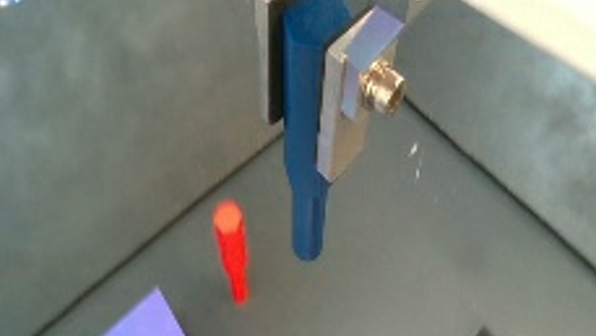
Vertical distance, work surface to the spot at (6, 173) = 9 centimeters
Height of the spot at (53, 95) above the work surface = 11 centimeters
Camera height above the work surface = 37 centimeters
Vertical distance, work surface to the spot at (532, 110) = 6 centimeters
